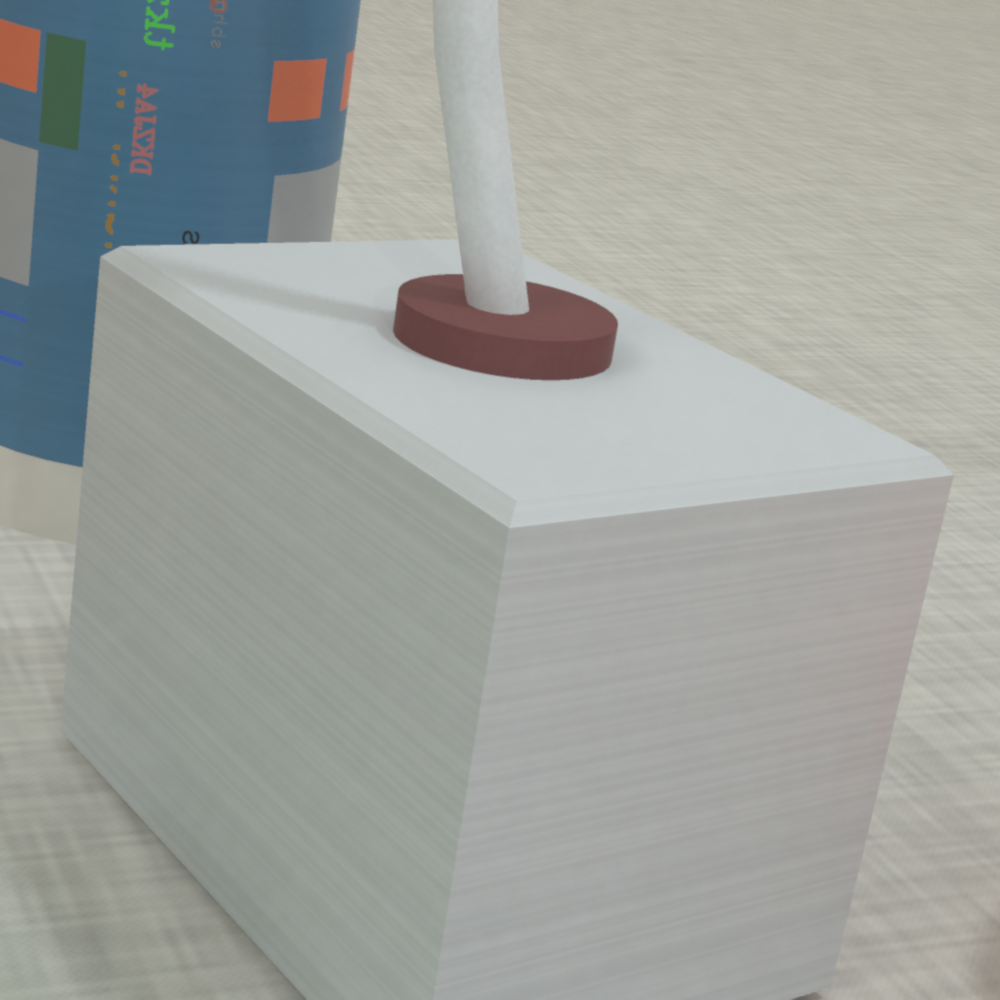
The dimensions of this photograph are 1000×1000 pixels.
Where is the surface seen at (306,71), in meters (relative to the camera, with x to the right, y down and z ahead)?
(-0.034, -0.074, 0.362)

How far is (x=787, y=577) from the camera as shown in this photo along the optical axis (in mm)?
239

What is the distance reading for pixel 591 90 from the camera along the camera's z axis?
0.94 m

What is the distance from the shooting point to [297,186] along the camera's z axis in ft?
1.22

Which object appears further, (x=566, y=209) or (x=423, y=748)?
(x=566, y=209)

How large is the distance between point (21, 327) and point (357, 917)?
162mm

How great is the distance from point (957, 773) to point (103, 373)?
0.15 metres

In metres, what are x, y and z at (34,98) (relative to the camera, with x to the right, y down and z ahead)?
(-0.079, -0.068, 0.354)

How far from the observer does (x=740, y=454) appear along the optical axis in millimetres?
239

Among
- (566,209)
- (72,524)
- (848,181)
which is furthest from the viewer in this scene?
(848,181)

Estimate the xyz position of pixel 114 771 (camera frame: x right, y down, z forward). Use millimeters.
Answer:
(-54, 38, 295)

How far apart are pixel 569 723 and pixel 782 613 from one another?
3.1 centimetres

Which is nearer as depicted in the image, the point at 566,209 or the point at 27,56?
the point at 27,56

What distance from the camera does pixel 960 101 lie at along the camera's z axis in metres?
1.08

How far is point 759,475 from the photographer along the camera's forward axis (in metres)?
0.23

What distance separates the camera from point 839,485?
0.784 feet

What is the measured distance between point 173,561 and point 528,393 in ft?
0.19

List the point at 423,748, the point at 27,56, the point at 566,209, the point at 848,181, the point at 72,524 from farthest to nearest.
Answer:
the point at 848,181, the point at 566,209, the point at 72,524, the point at 27,56, the point at 423,748

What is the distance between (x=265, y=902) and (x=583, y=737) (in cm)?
5.5

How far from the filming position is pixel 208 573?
0.873 ft

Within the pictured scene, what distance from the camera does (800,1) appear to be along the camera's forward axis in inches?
55.34

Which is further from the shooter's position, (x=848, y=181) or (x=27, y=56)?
(x=848, y=181)

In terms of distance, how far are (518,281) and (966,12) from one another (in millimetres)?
1325
